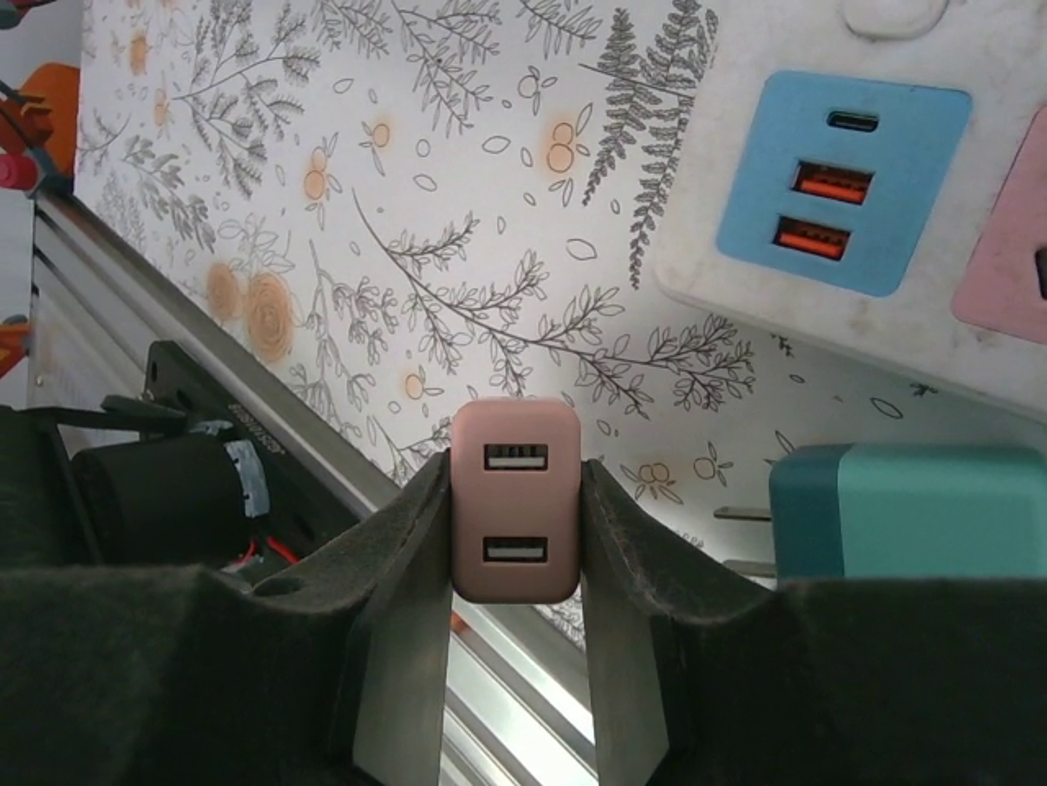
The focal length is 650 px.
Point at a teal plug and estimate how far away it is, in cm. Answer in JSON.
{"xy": [908, 511], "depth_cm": 11.4}
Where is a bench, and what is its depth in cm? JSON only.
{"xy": [328, 197], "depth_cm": 24.9}
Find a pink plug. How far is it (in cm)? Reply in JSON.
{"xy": [514, 524], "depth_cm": 12.4}
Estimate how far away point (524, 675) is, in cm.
21.4
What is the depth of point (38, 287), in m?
0.469
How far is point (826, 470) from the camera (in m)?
0.125
